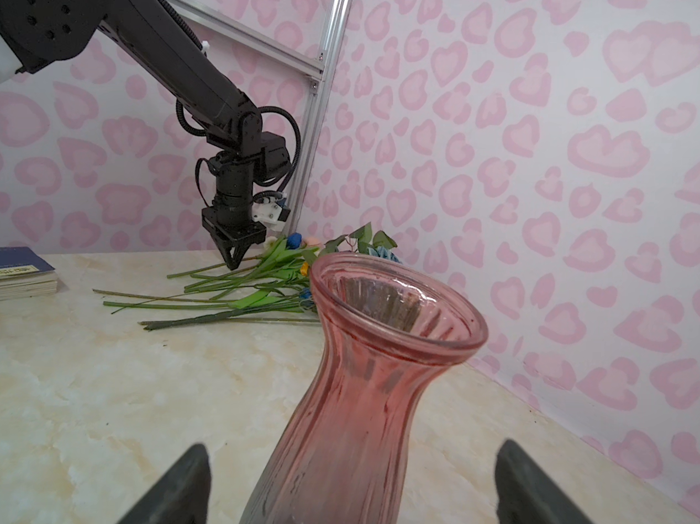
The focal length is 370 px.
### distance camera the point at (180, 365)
About 16.8 inches.

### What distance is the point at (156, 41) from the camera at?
About 14.9 inches.

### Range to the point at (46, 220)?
About 24.1 inches.

